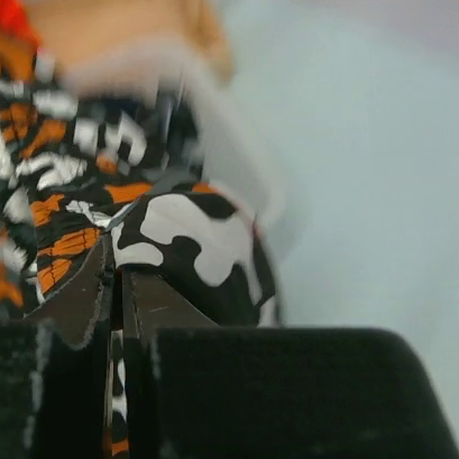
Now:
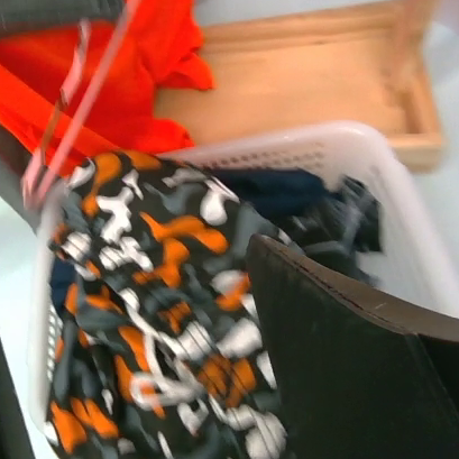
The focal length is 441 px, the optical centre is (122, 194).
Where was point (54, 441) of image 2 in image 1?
out of view
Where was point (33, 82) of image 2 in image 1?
out of view
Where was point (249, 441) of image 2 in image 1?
hidden
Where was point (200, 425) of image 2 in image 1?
hidden
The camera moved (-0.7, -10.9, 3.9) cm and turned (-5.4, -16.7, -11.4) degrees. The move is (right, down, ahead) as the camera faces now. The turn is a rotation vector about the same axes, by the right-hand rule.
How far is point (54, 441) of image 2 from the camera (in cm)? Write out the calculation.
In image 1: out of view, so can't triangulate
Estimated depth ≈ 33.9 cm
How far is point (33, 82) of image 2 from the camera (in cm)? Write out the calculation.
In image 1: out of view, so can't triangulate
Estimated depth ≈ 40.3 cm
